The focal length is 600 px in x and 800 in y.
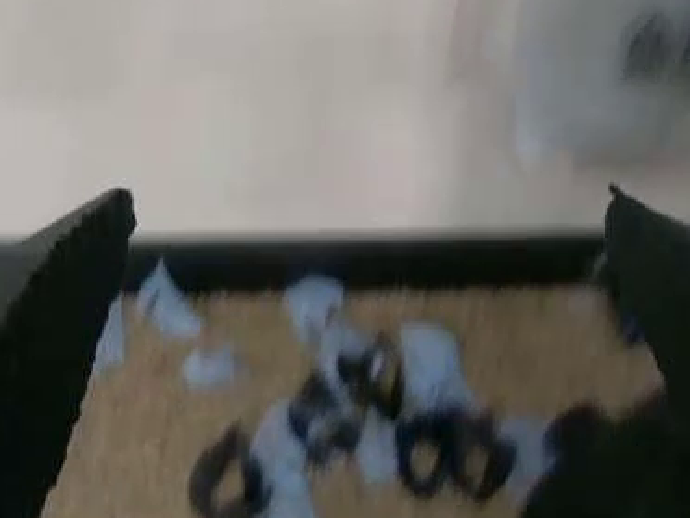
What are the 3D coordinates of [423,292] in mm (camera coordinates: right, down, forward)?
(66, 21, 514)

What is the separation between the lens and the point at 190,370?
0.471 metres

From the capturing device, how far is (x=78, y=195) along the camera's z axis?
1.430 ft

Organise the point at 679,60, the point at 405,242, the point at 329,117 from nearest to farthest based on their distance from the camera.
the point at 679,60 < the point at 329,117 < the point at 405,242

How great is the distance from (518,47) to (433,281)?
0.767 feet

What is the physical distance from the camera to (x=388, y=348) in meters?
0.485

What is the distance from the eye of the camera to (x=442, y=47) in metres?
0.382

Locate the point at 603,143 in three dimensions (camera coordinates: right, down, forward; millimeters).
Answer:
(137, -46, 323)

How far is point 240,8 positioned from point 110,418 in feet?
0.828

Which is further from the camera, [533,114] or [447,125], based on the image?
[447,125]

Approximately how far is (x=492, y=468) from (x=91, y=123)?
0.340 metres

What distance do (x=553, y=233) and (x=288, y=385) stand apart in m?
0.232

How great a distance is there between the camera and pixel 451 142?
0.431m

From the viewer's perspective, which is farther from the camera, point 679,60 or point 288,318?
point 288,318

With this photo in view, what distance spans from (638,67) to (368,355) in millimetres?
258

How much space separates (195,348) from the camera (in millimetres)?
478

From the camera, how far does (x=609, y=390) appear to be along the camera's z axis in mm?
491

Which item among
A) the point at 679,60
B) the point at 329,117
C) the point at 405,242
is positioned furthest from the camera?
the point at 405,242

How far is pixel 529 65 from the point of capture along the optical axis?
11.75 inches

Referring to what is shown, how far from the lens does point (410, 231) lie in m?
0.485

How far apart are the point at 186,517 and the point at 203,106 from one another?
0.214 m

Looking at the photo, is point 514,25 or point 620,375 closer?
point 514,25

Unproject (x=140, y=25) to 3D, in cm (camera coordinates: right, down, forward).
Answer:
(-12.6, -10.7, 35.7)
